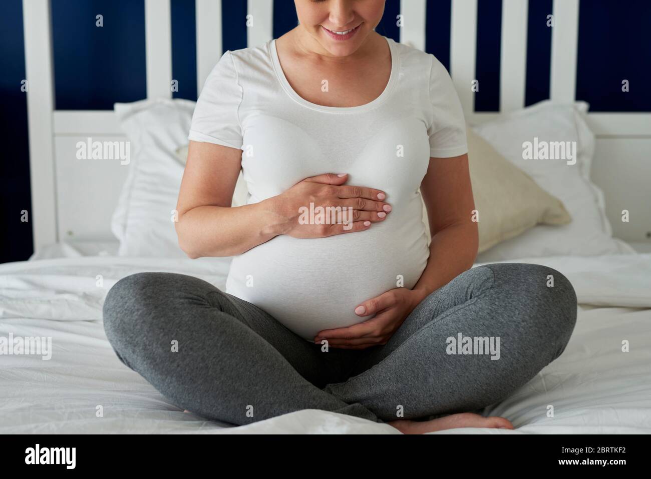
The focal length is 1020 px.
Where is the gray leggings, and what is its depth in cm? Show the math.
Position in the image: (357, 383)
Endpoints: (116, 351), (569, 338)
Size in pixels = √((569 − 116)² + (351 − 338)²) = 453 px
Actual size ≈ 72.9 cm
Depth = focal length × actual size ÷ size in pixels = 1020 × 72.9 ÷ 453 = 164.1 cm
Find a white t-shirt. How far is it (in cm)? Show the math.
Position in the image: (336, 149)
Endpoints: (323, 329), (388, 39)
Size in pixels = √((388 − 323)² + (329 − 39)²) = 297 px
Actual size ≈ 52.8 cm
Depth = focal length × actual size ÷ size in pixels = 1020 × 52.8 ÷ 297 = 181.3 cm
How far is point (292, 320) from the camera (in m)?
1.793
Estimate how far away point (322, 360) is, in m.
1.815
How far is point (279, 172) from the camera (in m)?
1.788
